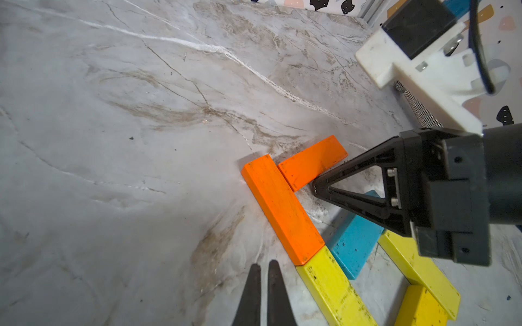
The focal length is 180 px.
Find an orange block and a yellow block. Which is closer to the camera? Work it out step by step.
Orange block: pixel (310, 162), depth ≈ 18.6 cm
Yellow block: pixel (333, 291), depth ≈ 14.0 cm
Depths: 14.0 < 18.6
Closer to the camera: yellow block
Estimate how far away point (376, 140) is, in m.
0.263
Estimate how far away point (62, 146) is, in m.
0.134
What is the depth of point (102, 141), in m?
0.144
